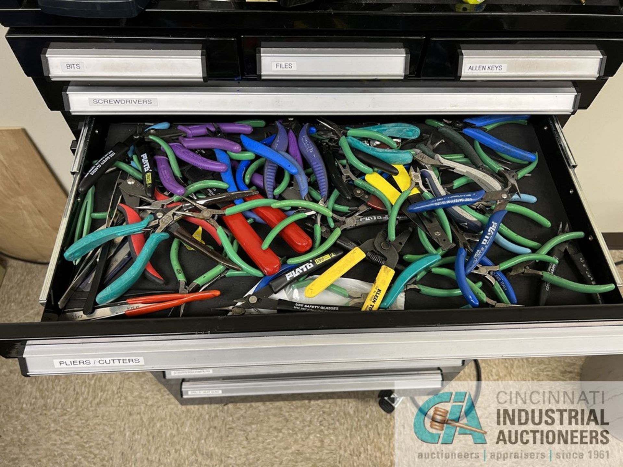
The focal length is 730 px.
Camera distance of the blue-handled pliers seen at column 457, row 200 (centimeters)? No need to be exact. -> 88
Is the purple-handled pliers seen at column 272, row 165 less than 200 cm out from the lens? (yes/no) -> Yes
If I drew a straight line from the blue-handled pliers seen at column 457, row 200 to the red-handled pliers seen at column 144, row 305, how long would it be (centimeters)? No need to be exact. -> 39
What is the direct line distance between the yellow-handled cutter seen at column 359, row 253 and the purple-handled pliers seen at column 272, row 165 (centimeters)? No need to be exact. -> 16
